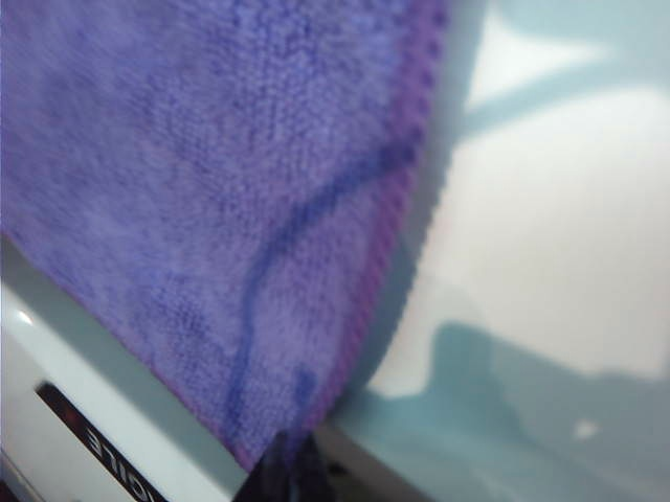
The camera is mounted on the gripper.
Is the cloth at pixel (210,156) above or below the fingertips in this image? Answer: above
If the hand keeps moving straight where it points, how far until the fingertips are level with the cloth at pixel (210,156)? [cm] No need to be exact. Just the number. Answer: 4
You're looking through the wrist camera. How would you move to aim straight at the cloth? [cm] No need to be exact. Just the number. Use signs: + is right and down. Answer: (-2, -4)
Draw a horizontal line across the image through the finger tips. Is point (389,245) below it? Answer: no
